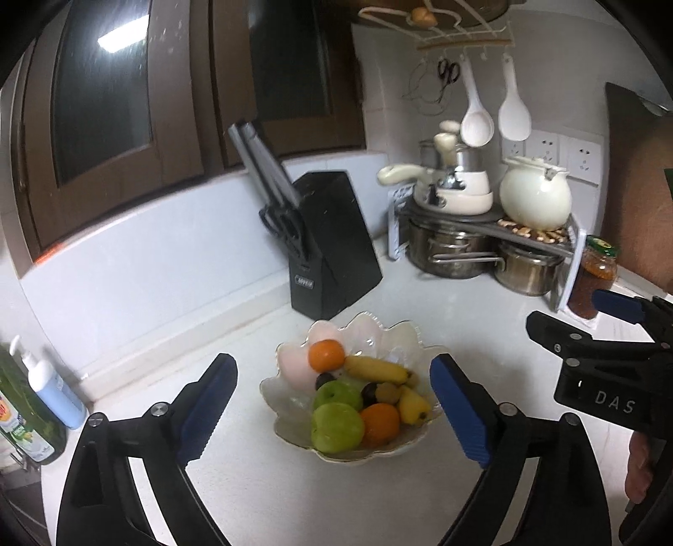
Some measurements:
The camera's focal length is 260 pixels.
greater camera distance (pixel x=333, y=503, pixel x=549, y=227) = pixel x=549, y=227
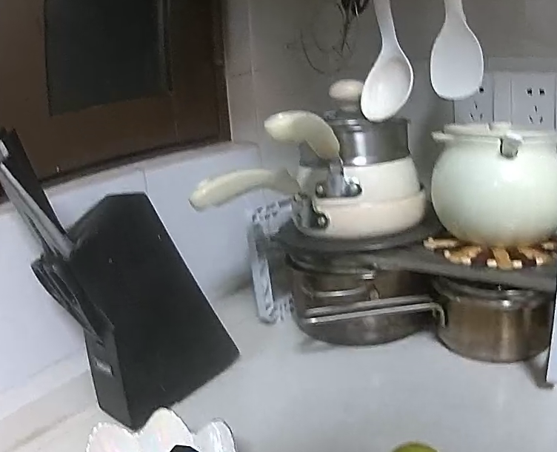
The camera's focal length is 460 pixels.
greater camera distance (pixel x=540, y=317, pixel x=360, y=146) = pixel x=360, y=146
